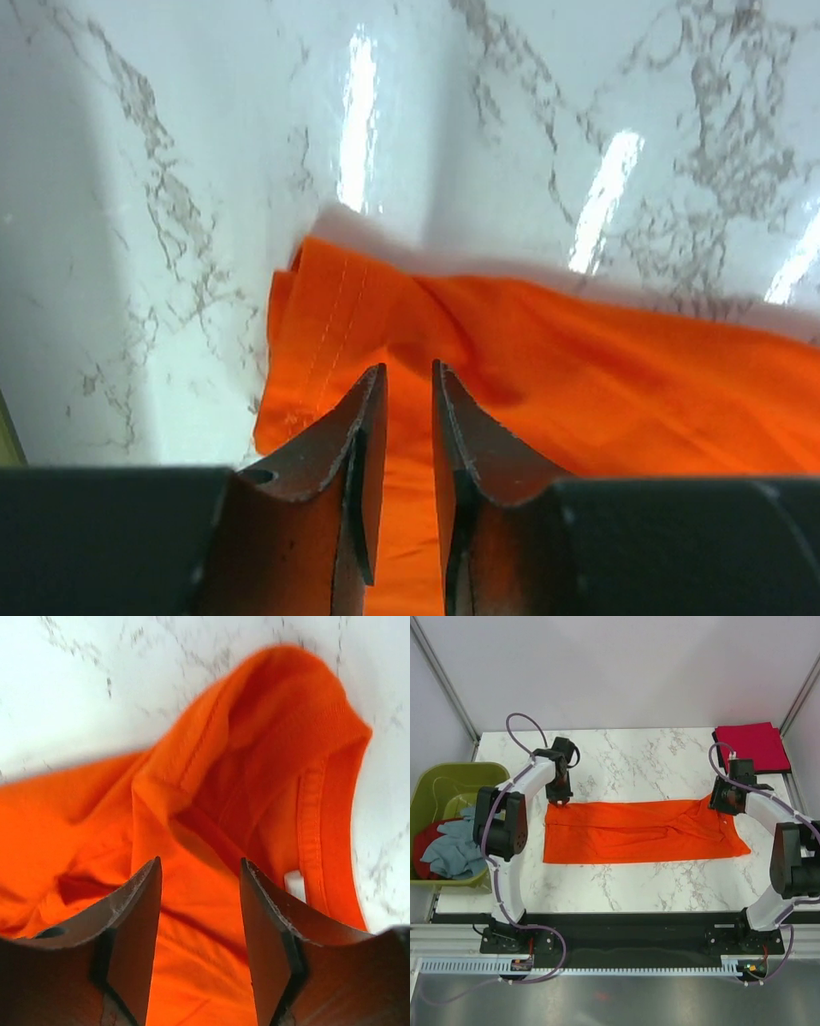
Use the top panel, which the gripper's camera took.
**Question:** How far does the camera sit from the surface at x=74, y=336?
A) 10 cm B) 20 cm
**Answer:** B

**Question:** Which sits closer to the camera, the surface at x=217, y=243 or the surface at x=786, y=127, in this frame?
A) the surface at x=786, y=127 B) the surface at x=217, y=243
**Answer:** A

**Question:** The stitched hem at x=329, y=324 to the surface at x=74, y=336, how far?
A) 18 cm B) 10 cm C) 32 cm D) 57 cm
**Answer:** B

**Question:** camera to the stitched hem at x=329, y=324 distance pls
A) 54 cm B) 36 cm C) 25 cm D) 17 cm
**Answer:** D

